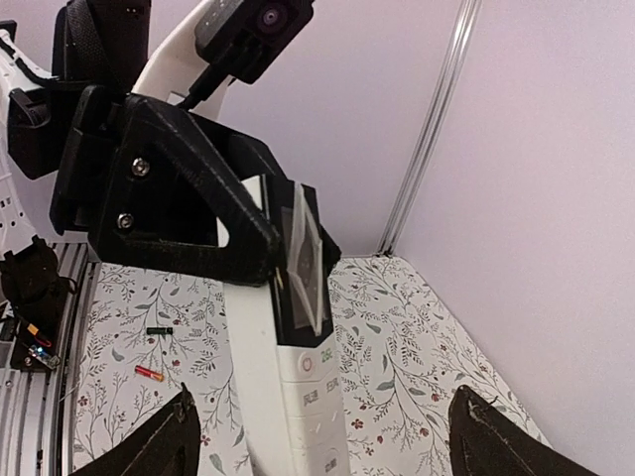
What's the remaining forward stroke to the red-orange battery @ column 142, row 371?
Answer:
It's 22.0 centimetres.
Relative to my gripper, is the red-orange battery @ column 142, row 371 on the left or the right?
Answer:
Left, I think.
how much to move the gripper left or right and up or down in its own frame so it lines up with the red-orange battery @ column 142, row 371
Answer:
Go 24.4 centimetres left and 25.2 centimetres down.
